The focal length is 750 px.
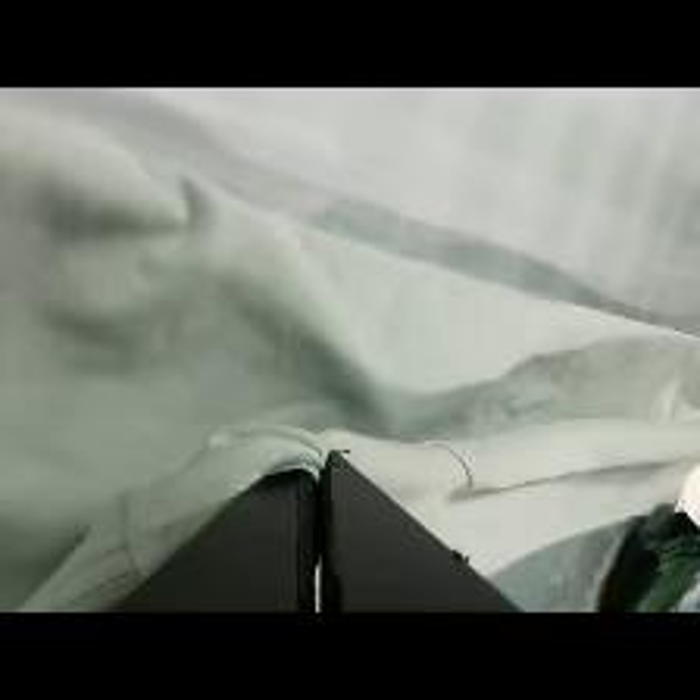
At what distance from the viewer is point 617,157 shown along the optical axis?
1.323 ft

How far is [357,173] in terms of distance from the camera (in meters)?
0.256

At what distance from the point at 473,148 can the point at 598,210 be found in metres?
0.138

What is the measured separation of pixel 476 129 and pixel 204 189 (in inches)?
5.40

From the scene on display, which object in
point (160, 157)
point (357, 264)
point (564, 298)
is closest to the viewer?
point (160, 157)

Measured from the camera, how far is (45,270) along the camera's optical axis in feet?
0.613

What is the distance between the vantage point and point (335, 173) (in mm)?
249

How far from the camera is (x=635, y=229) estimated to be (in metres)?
0.456

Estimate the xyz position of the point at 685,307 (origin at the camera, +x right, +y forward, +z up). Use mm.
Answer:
(278, 579, 42)

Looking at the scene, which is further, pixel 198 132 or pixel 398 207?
pixel 398 207

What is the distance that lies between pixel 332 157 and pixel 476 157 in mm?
88

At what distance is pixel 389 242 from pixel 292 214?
0.178 feet

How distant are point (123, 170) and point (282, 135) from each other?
0.057m

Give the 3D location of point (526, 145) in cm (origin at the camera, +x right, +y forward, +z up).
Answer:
(8.9, 33.2, 9.6)

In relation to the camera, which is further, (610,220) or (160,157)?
(610,220)

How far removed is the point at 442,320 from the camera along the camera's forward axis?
326 millimetres

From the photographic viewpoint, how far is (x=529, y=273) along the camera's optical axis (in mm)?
372

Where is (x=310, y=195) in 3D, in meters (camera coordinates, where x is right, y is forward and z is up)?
(-0.005, 0.243, 0.054)

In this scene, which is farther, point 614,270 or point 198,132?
point 614,270

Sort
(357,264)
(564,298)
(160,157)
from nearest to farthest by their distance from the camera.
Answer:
(160,157)
(357,264)
(564,298)

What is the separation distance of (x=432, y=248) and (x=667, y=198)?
25.1 centimetres

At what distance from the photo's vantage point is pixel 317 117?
234 millimetres

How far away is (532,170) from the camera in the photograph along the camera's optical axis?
34.3 centimetres
